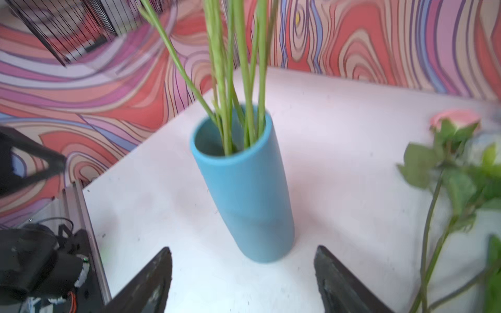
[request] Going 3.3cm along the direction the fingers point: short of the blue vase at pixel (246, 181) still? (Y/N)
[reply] Y
